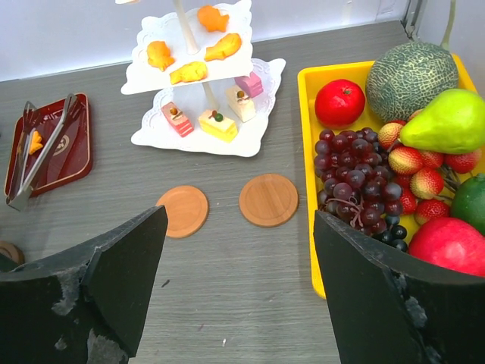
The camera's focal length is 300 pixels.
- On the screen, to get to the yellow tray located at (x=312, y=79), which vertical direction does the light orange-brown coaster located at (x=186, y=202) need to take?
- up
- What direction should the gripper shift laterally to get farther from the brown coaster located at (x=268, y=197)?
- left
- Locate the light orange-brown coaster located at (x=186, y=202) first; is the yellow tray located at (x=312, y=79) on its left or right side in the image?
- right
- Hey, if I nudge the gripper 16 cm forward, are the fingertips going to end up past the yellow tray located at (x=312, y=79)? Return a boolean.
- false
